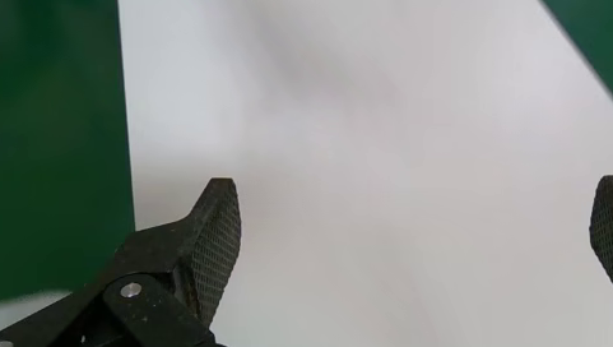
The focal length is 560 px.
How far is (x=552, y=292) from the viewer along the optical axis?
496 mm

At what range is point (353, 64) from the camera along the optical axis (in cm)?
70.7

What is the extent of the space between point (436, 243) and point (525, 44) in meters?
0.32

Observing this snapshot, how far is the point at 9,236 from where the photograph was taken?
1.51 m

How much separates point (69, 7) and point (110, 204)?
824 mm

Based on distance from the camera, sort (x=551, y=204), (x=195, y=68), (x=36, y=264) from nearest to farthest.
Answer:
(x=551, y=204) < (x=195, y=68) < (x=36, y=264)

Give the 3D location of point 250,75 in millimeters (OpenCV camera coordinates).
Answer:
(-69, -124, 720)

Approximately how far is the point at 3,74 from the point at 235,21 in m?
1.33

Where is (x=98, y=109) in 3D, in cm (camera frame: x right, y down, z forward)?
(-59.0, -18.6, 169.1)

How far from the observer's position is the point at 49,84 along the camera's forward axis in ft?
5.82

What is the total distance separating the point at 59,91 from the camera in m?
1.75

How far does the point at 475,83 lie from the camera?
66.0 cm

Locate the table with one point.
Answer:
[349,110]

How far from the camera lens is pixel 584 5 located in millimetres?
1618

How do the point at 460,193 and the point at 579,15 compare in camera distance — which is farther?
the point at 579,15

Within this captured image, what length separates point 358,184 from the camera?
1.980ft

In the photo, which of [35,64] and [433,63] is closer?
[433,63]

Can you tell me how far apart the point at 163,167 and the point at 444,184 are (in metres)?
0.32
